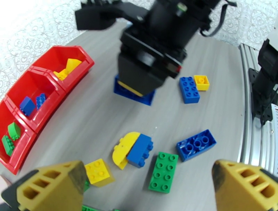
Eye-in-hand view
how much further forward from the fingertips to the small yellow square brick at 99,172
[cm] -> About 5.5 centimetres.
Lateral offset direction of the flat green eight-stud brick at 163,172 relative to the TCP: left or right? -> Right.
How much further along its pointing direction must the tool tip go to reach the level of the flat green eight-stud brick at 163,172? [cm] -> About 6.8 centimetres.
Based on this wrist cam shot, is the blue brick at 196,145 left of where the TCP is now? -> No.
What two moves in the plane at right angles to the fingers would put the TCP in line with the small yellow square brick at 99,172? [cm] -> 6.8 centimetres left, 8.6 centimetres down.
In gripper-forward terms, how far away is the blue brick at 196,145 from the tips? [cm] -> About 11.0 centimetres.
